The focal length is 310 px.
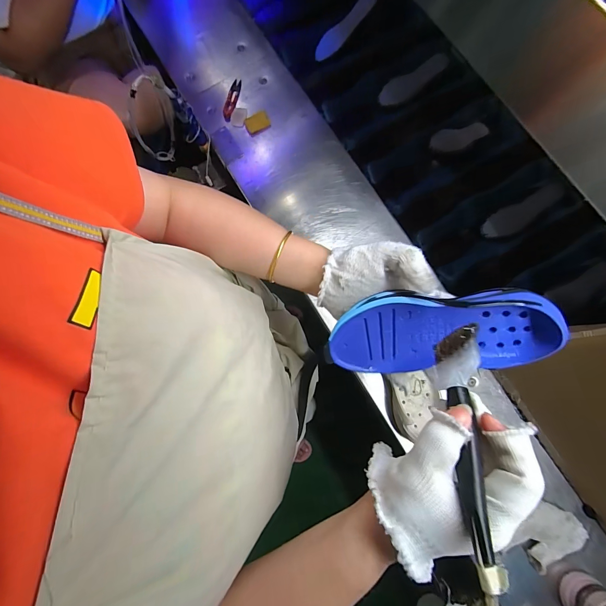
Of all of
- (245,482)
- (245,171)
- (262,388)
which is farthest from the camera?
(245,171)

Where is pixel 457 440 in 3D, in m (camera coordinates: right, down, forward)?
(0.098, 0.088, 0.196)

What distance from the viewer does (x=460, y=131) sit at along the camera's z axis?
667mm

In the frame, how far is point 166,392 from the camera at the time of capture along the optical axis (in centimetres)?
17.9

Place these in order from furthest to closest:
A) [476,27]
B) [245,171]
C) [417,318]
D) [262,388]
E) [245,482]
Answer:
[245,171]
[476,27]
[417,318]
[262,388]
[245,482]

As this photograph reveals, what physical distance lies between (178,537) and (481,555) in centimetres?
17.1

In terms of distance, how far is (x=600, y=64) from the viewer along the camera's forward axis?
0.45 m

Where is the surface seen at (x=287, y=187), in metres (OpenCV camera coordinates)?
(-0.033, -0.249, 0.661)

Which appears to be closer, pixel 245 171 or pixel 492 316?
pixel 492 316

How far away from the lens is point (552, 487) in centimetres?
52.4

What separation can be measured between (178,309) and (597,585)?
748mm

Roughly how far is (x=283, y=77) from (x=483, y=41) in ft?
1.41

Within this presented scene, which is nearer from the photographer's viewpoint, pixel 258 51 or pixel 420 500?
pixel 420 500

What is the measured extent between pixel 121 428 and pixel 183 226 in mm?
206

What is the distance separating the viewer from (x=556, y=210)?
0.66 metres

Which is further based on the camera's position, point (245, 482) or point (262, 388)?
point (262, 388)

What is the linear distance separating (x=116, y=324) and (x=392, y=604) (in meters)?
0.87

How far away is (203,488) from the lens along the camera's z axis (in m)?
0.19

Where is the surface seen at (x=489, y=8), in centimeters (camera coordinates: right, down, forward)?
(23.2, -36.7, 38.2)

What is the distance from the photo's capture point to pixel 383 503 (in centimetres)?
20.8

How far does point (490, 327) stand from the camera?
11.09 inches

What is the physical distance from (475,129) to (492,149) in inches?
2.71

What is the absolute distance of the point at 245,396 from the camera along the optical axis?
9.44 inches
